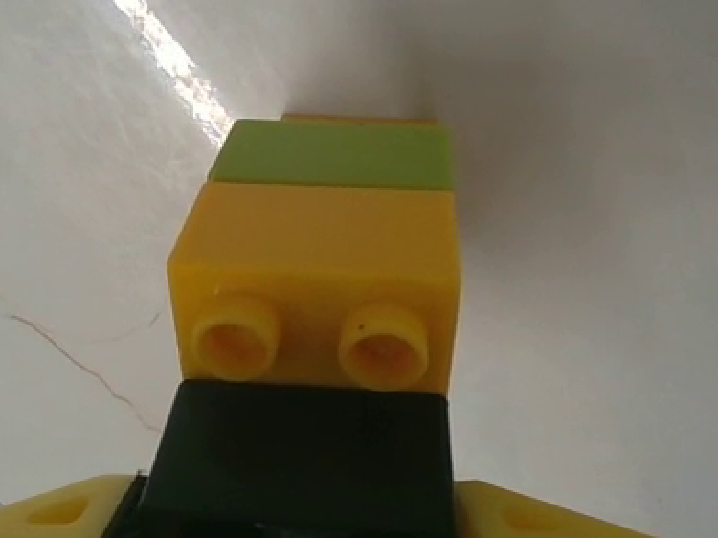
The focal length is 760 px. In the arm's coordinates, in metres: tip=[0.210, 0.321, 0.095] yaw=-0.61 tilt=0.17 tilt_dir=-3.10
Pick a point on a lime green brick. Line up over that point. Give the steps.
Lime green brick: at (336, 154)
Spot straight below the gripper: (294, 510)
Offset right in the picture ≈ 0.000 m
Offset up in the picture ≈ 0.031 m
Picture right, in the arm's axes = (cos(yaw), sin(yaw)) = (cos(-0.61), sin(-0.61)) = (0.820, -0.573)
Picture up, in the arm's axes = (-sin(yaw), cos(yaw)) = (0.573, 0.820)
Move = offset right × picture right + offset up × picture up = 0.000 × (0.820, -0.573) + 0.031 × (0.573, 0.820) = (0.018, 0.025) m
Target = tip + move = (0.210, 0.321) + (0.018, 0.025) = (0.228, 0.346) m
Length of the move = √(0.018² + 0.025²) = 0.031 m
Lined up already (within 0.02 m)? 0.031 ≥ 0.02, so no
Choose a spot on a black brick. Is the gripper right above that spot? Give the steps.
Black brick: at (299, 456)
Spot straight below the gripper: (294, 510)
Offset right in the picture ≈ 0.001 m
Offset up in the picture ≈ 0.016 m
Picture right, in the arm's axes = (cos(yaw), sin(yaw)) = (cos(-0.61), sin(-0.61)) = (0.820, -0.573)
Picture up, in the arm's axes = (-sin(yaw), cos(yaw)) = (0.573, 0.820)
Move = offset right × picture right + offset up × picture up = 0.001 × (0.820, -0.573) + 0.016 × (0.573, 0.820) = (0.010, 0.013) m
Target = tip + move = (0.210, 0.321) + (0.010, 0.013) = (0.220, 0.334) m
Length of the move = √(0.010² + 0.013²) = 0.016 m
Lined up (within 0.02 m)? 0.016 < 0.02, so yes
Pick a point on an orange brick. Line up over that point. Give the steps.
Orange brick: at (318, 270)
Spot straight below the gripper: (294, 510)
Offset right in the picture ≈ 0.001 m
Offset up in the picture ≈ 0.031 m
Picture right, in the arm's axes = (cos(yaw), sin(yaw)) = (cos(-0.61), sin(-0.61)) = (0.820, -0.573)
Picture up, in the arm's axes = (-sin(yaw), cos(yaw)) = (0.573, 0.820)
Move = offset right × picture right + offset up × picture up = 0.001 × (0.820, -0.573) + 0.031 × (0.573, 0.820) = (0.019, 0.025) m
Target = tip + move = (0.210, 0.321) + (0.019, 0.025) = (0.229, 0.346) m
Length of the move = √(0.019² + 0.025²) = 0.031 m
Lined up already (within 0.02 m)? 0.031 ≥ 0.02, so no
